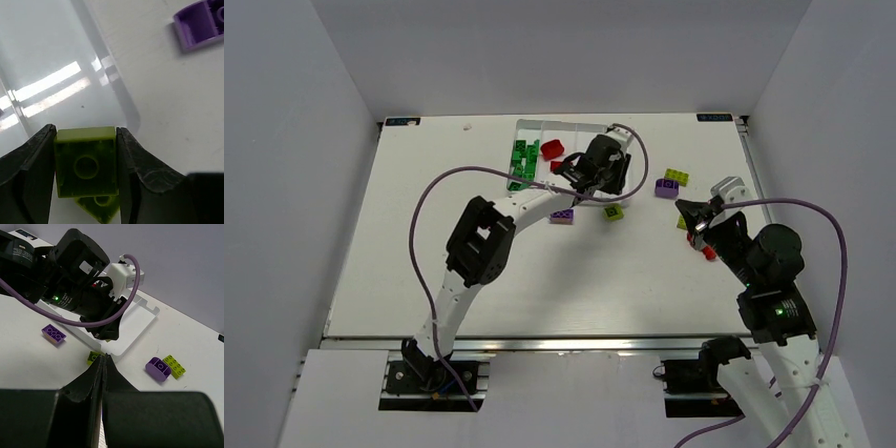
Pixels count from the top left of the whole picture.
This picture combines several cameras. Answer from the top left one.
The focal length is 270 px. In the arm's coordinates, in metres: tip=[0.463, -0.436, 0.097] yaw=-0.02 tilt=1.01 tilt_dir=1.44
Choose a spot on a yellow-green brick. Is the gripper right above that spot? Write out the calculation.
Yellow-green brick: at (86, 171)
Going straight down, the gripper lands at: (86, 132)
Offset right in the picture ≈ -0.002 m
Offset up in the picture ≈ -0.019 m
Picture right, in the arm's axes = (cos(yaw), sin(yaw)) = (cos(-0.02), sin(-0.02)) = (1.000, -0.020)
Picture up, in the arm's axes = (-sin(yaw), cos(yaw)) = (0.020, 1.000)
Move = offset right · picture right + offset up · picture up = -0.002 · (1.000, -0.020) + (-0.019) · (0.020, 1.000) = (-0.002, -0.019) m
Target = tip + move = (0.463, -0.436) + (-0.002, -0.019) = (0.461, -0.455) m
Distance to move = √((-0.002)² + (-0.019)²) = 0.019 m
Lined up (within 0.02 m)? 0.019 < 0.02, so yes
